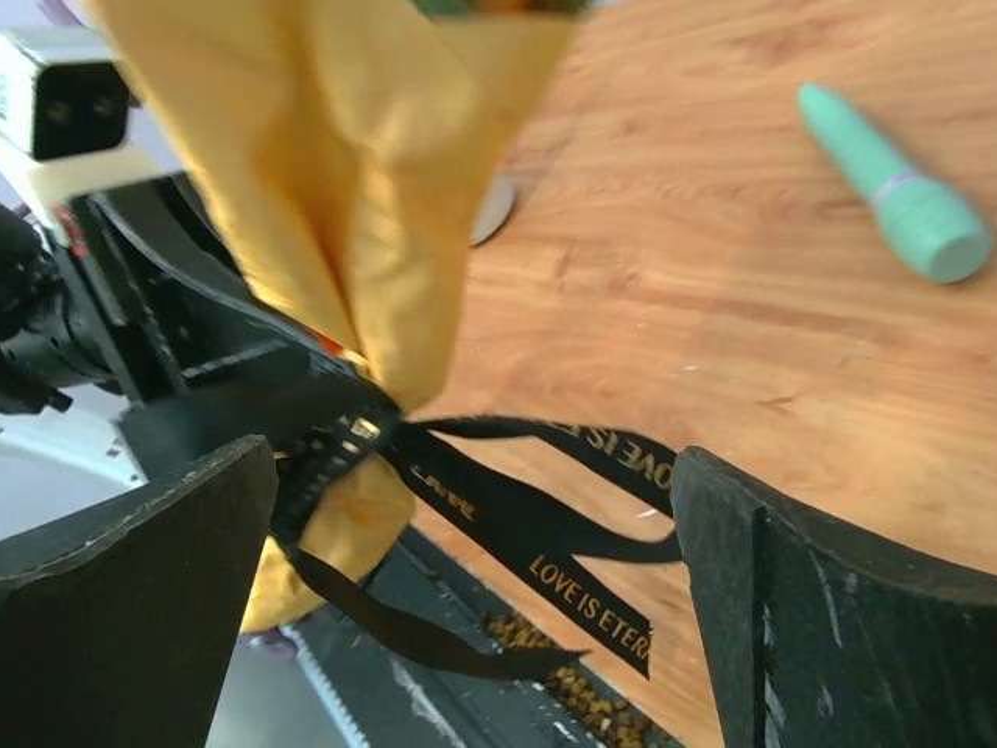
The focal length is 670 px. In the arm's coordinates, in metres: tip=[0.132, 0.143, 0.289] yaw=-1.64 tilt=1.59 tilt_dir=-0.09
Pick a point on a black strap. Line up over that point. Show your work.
Black strap: at (546, 522)
Going straight down, the gripper lands at: (840, 718)
Error right in the image: about -0.057 m
Error up in the image: about 0.052 m
Image right, in the arm's axes = (cos(yaw), sin(yaw)) = (cos(-1.64), sin(-1.64)) = (-0.069, -0.998)
Image up, in the arm's axes = (-sin(yaw), cos(yaw)) = (0.998, -0.069)
Move = error right * image right + error up * image up = -0.057 * (-0.069, -0.998) + 0.052 * (0.998, -0.069) = (0.056, 0.053) m
Target = tip + move = (0.132, 0.143) + (0.056, 0.053) = (0.188, 0.196) m
Length of the move = sqrt(0.056^2 + 0.053^2) = 0.077 m
Lined up to begin with (within 0.02 m)? 0.077 >= 0.02, so no
